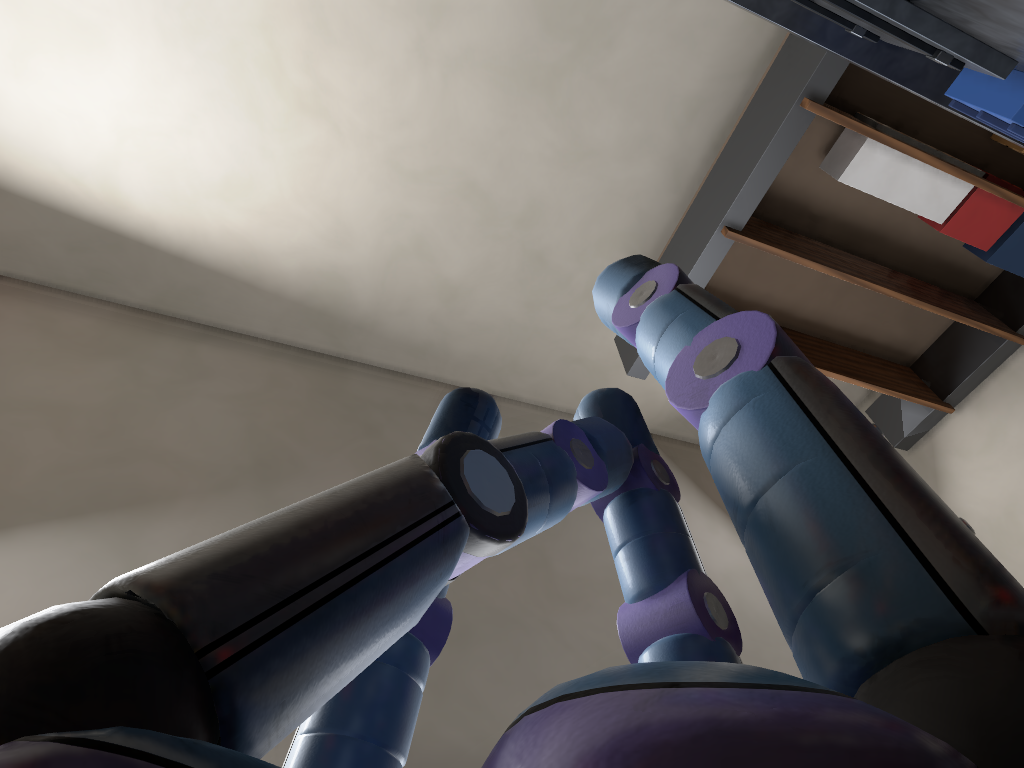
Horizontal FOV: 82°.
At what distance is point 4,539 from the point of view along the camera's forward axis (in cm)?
189.0

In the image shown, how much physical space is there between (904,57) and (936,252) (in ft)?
6.255

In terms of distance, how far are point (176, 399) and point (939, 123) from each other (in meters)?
3.416

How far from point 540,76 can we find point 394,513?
2.610 metres

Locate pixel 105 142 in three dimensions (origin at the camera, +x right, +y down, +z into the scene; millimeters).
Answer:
(-1658, -985, 2409)

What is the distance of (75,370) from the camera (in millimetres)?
2482

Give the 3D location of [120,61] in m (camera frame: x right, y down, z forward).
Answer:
(-1.481, -1.220, 2.235)

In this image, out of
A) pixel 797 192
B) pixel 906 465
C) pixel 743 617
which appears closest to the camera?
pixel 906 465

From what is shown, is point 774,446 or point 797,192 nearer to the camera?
point 774,446

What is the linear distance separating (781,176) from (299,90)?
6.645ft

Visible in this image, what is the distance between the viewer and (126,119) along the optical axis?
92.96 inches

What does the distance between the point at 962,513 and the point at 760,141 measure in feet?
7.034

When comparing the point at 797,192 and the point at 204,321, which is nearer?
the point at 797,192

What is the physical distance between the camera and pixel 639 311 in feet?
0.436

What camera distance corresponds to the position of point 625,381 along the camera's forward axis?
3.405 m

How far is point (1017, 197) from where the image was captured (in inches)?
90.58

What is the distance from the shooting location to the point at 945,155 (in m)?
2.298

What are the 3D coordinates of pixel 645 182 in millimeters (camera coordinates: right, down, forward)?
(604, -912, 2673)

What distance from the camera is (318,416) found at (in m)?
2.781

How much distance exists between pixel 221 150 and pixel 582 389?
6.997 feet

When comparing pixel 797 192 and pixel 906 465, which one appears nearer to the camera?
pixel 906 465

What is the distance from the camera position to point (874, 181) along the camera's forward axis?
2.345 meters

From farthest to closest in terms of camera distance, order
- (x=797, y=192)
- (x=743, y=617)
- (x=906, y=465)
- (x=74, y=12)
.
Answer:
(x=743, y=617), (x=797, y=192), (x=74, y=12), (x=906, y=465)
